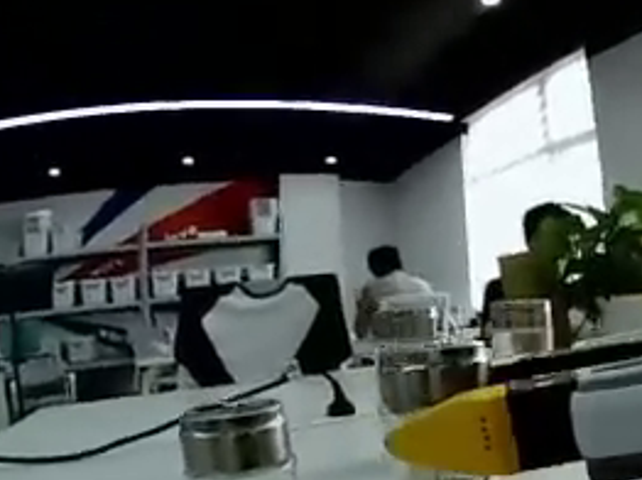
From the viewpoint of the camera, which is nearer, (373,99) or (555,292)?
(555,292)

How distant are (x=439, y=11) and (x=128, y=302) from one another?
3.735 metres

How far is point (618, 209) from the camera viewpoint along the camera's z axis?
0.933 m

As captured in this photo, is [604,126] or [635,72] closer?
[635,72]

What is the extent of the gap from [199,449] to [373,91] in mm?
4480

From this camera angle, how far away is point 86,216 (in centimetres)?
511.3

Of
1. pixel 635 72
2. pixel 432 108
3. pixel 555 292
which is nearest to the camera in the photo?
pixel 555 292

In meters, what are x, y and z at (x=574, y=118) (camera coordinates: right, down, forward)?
(1.686, -0.919, 3.235)

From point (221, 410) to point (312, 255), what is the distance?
207.00 inches

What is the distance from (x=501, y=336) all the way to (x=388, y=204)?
18.126 ft

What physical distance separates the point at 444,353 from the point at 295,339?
114.2cm

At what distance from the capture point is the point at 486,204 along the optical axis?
13.924 ft

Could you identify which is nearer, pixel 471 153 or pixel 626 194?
pixel 626 194

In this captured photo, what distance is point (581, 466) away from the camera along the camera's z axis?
29.7cm

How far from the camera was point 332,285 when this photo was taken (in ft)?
4.412

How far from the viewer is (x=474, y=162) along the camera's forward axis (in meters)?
4.459

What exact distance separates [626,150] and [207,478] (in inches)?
125.06

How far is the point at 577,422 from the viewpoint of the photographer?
0.406 feet

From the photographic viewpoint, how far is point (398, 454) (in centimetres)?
16.1

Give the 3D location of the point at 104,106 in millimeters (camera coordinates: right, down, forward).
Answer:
(-1688, -1050, 3579)

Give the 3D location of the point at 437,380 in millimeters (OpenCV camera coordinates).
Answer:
(40, 50, 173)

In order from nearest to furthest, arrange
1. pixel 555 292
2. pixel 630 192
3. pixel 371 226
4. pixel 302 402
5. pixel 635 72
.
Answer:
pixel 302 402
pixel 630 192
pixel 555 292
pixel 635 72
pixel 371 226

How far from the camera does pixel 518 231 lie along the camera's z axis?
3.819 metres
